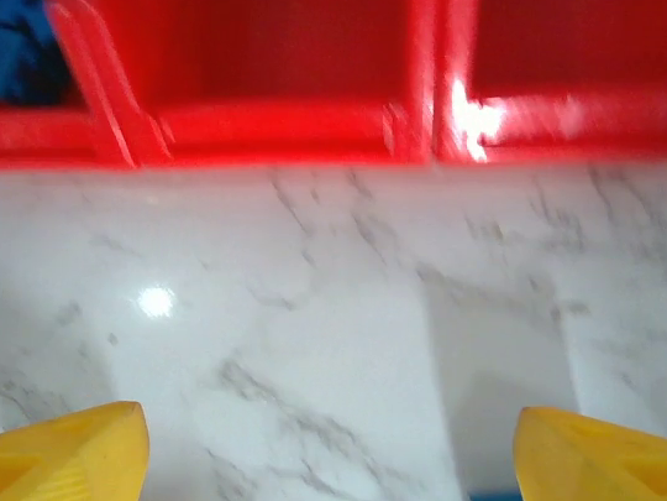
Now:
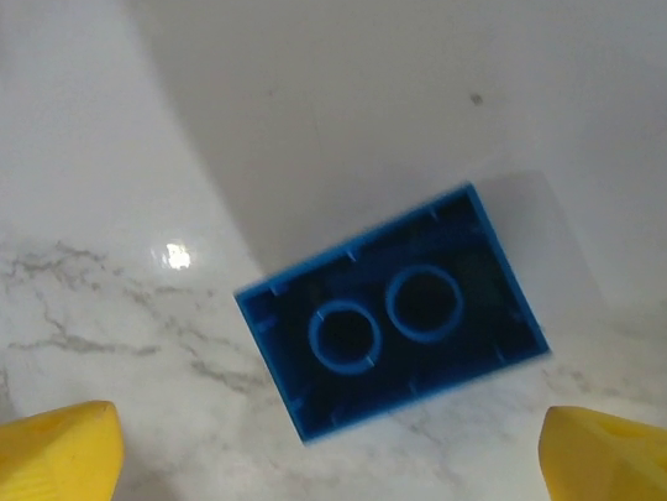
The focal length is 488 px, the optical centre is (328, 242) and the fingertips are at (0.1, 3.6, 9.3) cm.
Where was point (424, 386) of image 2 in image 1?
out of view
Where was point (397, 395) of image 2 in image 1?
out of view
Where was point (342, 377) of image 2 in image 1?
out of view
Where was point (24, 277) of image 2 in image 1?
[295, 428]
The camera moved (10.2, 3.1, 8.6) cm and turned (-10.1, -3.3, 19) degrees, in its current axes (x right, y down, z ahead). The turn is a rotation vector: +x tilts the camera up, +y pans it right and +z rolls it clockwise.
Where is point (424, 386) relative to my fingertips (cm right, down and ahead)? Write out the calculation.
Same point in image 1: out of view, so can't triangulate
Depth ≈ 8.7 cm
Right of the camera = (x - centre x) × depth / focal length = (424 - 328) × 8.7 / 488 = 1.7 cm
Down from the camera = (y - centre y) × depth / focal length = (386 - 242) × 8.7 / 488 = 2.6 cm
Offset = (right, down, depth) - fingertips = (1.7, 2.6, 8.7) - (0.1, 3.6, 9.3) = (1.6, -1.0, -0.6) cm
Would the fingertips close on that exact spot? maybe
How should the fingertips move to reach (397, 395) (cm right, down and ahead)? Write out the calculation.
Same point in image 1: out of view, so can't triangulate
Depth ≈ 8.9 cm
Right of the camera = (x - centre x) × depth / focal length = (397 - 328) × 8.9 / 488 = 1.3 cm
Down from the camera = (y - centre y) × depth / focal length = (395 - 242) × 8.9 / 488 = 2.8 cm
Offset = (right, down, depth) - fingertips = (1.3, 2.8, 8.9) - (0.1, 3.6, 9.3) = (1.2, -0.8, -0.4) cm
Would the fingertips close on that exact spot? yes
